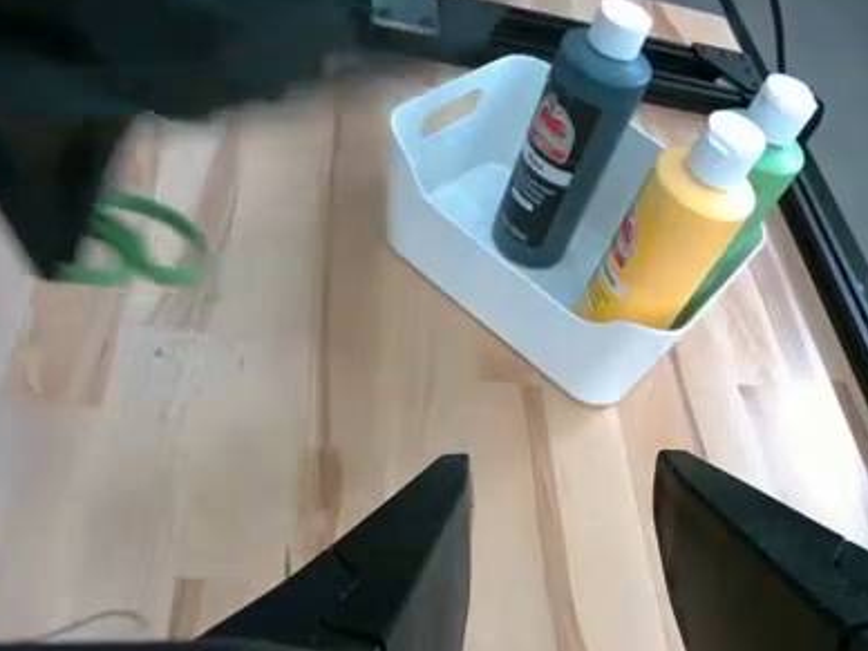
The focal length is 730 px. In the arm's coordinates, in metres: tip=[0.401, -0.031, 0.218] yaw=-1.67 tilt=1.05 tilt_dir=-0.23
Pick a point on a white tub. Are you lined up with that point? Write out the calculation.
White tub: pixel (524, 307)
Going straight down, the gripper lands: below the picture
Offset right in the picture ≈ 0.040 m
Offset up in the picture ≈ 0.217 m
Picture right, in the arm's axes = (cos(yaw), sin(yaw)) = (cos(-1.67), sin(-1.67)) = (-0.099, -0.995)
Picture up, in the arm's axes = (-sin(yaw), cos(yaw)) = (0.995, -0.099)
Move = offset right * picture right + offset up * picture up = 0.040 * (-0.099, -0.995) + 0.217 * (0.995, -0.099) = (0.212, -0.061) m
Goal = tip + move = (0.401, -0.031) + (0.212, -0.061) = (0.613, -0.092) m
Length of the move = sqrt(0.212^2 + (-0.061)^2) = 0.221 m
Lined up (within 0.02 m)? 0.221 >= 0.02, so no
